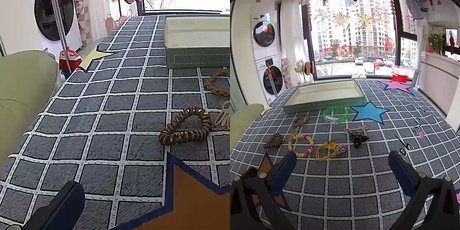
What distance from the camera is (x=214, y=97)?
26.2 centimetres

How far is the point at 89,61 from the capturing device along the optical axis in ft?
1.382

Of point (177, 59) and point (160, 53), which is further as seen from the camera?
point (160, 53)

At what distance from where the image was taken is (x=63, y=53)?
1.491 metres

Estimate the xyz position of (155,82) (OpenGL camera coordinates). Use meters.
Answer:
(0.057, 0.047, -0.316)

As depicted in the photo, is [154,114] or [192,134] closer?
[192,134]

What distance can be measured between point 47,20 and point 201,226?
1665 millimetres

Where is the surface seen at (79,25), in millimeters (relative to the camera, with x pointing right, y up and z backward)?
(-358, 792, -1932)

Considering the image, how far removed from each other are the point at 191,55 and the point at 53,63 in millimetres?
476

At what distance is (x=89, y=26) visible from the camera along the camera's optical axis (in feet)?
6.618

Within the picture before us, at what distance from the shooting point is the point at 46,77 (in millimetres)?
632

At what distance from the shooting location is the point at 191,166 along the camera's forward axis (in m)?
0.192

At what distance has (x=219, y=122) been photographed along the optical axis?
0.739 ft

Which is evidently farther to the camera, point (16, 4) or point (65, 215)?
point (16, 4)

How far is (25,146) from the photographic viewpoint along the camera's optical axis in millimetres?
261

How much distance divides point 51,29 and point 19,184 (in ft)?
5.156

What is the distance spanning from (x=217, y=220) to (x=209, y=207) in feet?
0.042

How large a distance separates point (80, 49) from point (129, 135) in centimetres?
190.9

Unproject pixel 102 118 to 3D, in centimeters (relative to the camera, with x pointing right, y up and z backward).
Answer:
(-1.6, -0.4, -27.5)

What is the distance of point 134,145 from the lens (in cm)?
22.8

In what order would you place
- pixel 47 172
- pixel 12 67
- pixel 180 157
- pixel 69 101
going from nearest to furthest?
pixel 180 157 < pixel 47 172 < pixel 69 101 < pixel 12 67

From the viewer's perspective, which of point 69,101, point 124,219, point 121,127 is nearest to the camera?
point 124,219

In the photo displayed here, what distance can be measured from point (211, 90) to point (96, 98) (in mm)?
155
